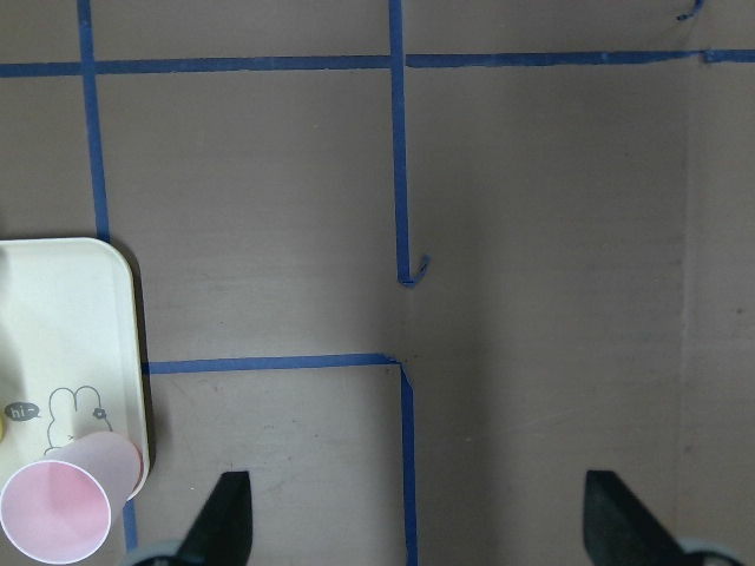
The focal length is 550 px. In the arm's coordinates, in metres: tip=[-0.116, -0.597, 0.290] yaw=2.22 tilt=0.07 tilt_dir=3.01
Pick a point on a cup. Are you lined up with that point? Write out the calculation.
Cup: at (61, 501)
Where the gripper would land: (380, 332)
Error right in the picture ~ -0.256 m
Error up in the picture ~ -0.124 m
Picture right, in the arm's axes = (cos(yaw), sin(yaw)) = (cos(2.22), sin(2.22)) = (-0.605, 0.797)
Picture up, in the arm's axes = (-sin(yaw), cos(yaw)) = (-0.797, -0.605)
Move = error right * picture right + error up * picture up = -0.256 * (-0.605, 0.797) + (-0.124) * (-0.797, -0.605) = (0.254, -0.129) m
Target = tip + move = (-0.116, -0.597) + (0.254, -0.129) = (0.138, -0.726) m
Length of the move = sqrt(0.254**2 + (-0.129)**2) = 0.285 m
Lined up (within 0.02 m)? 0.285 >= 0.02, so no
